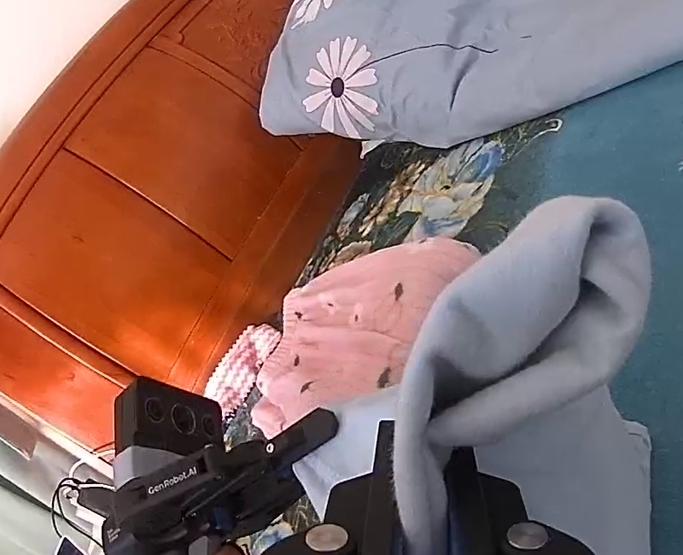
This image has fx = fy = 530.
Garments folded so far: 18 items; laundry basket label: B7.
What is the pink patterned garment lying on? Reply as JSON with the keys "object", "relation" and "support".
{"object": "pink patterned garment", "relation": "on", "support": "bed"}
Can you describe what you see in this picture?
A gripper is holding a light grey-blue piece of cloth above a bed with a wooden headboard, where a pink patterned garment and bedding with a white daisy design also lie.
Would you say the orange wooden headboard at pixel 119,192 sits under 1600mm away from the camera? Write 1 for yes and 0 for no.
1
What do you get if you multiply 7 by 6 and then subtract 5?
37
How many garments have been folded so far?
So far, 18 items have been folded.
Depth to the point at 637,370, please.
300mm
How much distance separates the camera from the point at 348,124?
801mm
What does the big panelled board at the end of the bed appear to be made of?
Polished wood
